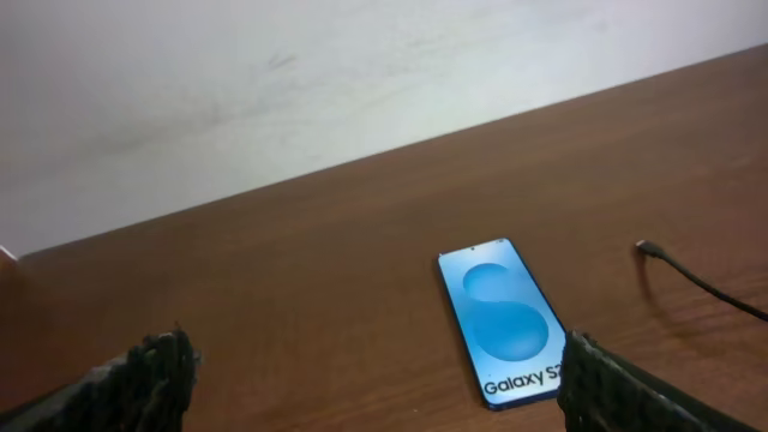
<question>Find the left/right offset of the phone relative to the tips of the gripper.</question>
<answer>Right by 10.1 centimetres.</answer>
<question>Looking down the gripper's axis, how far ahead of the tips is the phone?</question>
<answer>16.3 centimetres.</answer>
